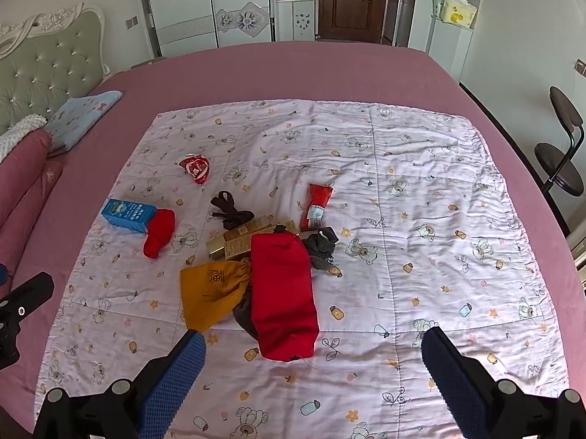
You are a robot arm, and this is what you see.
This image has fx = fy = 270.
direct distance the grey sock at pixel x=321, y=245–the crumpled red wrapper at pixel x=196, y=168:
0.367 metres
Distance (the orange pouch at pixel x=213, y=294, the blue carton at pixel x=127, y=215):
0.284 metres
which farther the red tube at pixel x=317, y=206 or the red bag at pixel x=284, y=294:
the red tube
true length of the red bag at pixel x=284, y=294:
0.179 metres
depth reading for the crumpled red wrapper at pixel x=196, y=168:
0.561 metres
